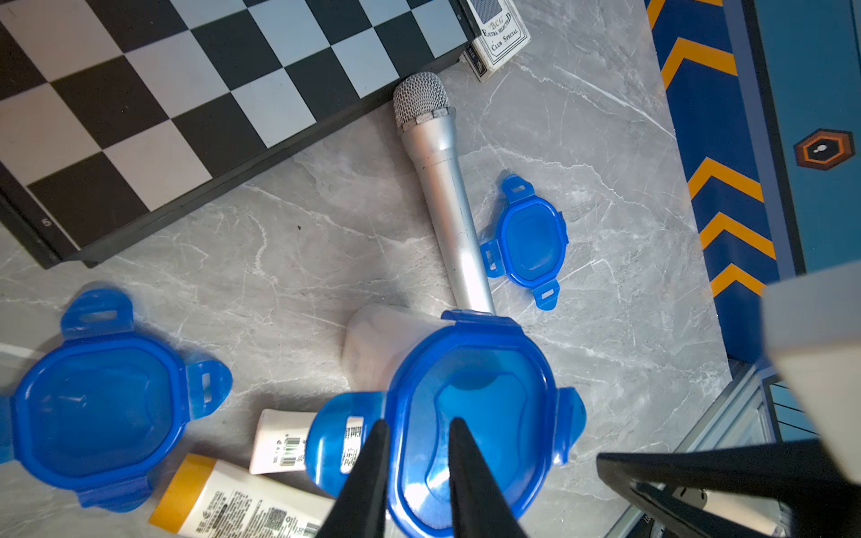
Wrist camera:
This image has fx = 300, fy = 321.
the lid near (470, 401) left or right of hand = Right
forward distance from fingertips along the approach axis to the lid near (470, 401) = 2.3 cm
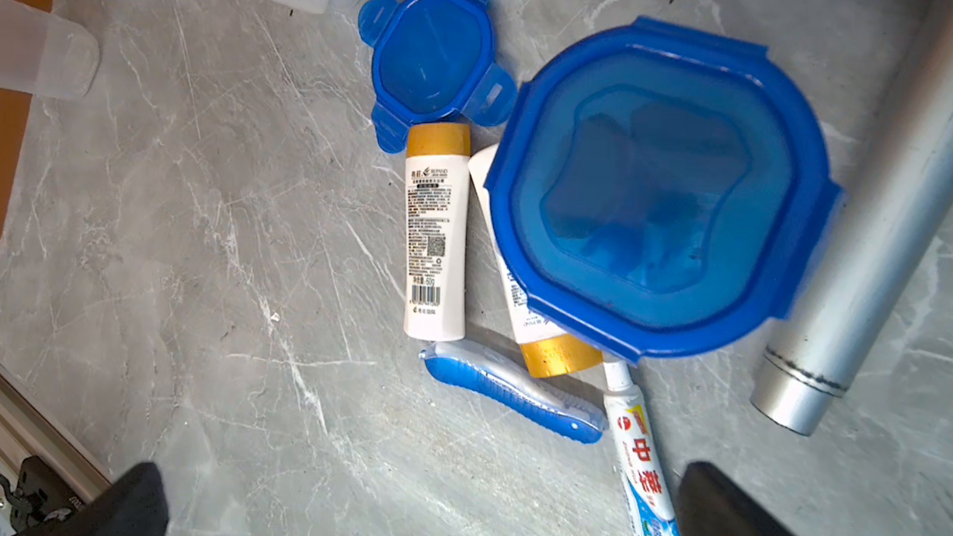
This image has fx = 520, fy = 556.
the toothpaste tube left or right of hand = Right
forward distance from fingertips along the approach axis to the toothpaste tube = 10.5 cm
